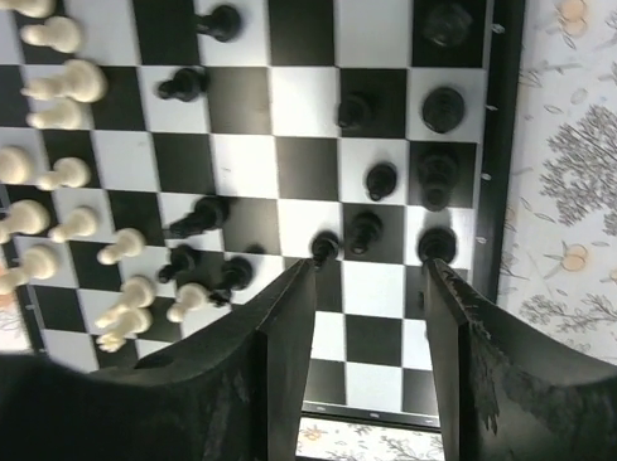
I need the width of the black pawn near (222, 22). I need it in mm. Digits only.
13
